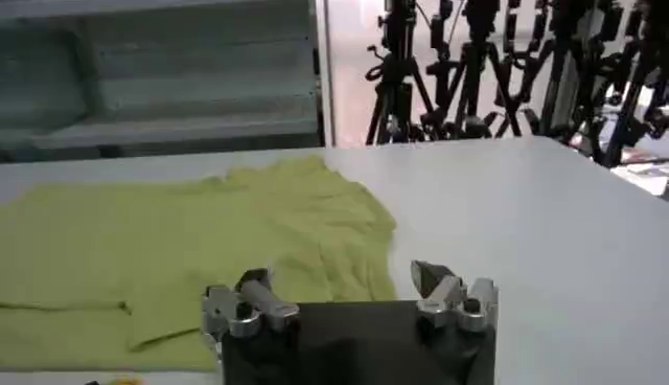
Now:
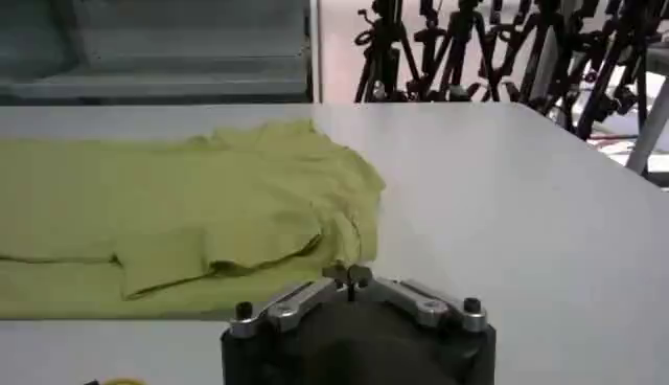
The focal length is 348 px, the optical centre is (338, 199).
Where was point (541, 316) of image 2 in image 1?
out of view
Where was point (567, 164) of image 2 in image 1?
[614, 211]
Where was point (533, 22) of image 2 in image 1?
[549, 48]
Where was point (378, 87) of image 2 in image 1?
[392, 121]
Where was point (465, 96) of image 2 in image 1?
[482, 126]
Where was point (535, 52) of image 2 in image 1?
[554, 78]
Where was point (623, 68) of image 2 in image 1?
[652, 90]
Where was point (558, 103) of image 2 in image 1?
[582, 127]
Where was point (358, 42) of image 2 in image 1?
[369, 77]
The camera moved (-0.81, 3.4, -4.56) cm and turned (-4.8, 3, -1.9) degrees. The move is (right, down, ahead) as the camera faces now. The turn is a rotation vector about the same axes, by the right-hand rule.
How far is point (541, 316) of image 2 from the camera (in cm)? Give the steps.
In image 1: out of view, so can't triangulate
Estimated depth ≈ 23.1 cm
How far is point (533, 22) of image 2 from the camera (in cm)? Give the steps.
In image 1: (549, 48)
Lens distortion: small
Corrected for the turn = (549, 48) rotated by (4.8, -3, 1.9) degrees = (538, 24)
Disparity in x = 538 − 533 = 5 px, too small to triangulate
Estimated depth ≈ 116.9 cm
